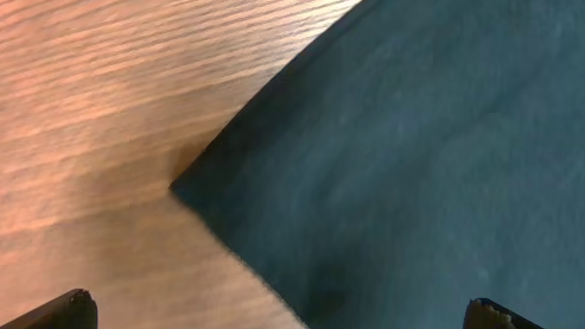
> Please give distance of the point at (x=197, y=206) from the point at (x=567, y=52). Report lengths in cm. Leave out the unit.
17.8
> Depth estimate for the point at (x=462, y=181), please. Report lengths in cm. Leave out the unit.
17.6
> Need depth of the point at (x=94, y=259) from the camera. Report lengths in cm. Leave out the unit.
17.5
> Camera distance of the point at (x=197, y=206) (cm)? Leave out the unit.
17.4
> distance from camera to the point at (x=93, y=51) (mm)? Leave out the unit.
168
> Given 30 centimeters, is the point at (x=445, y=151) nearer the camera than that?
Yes.
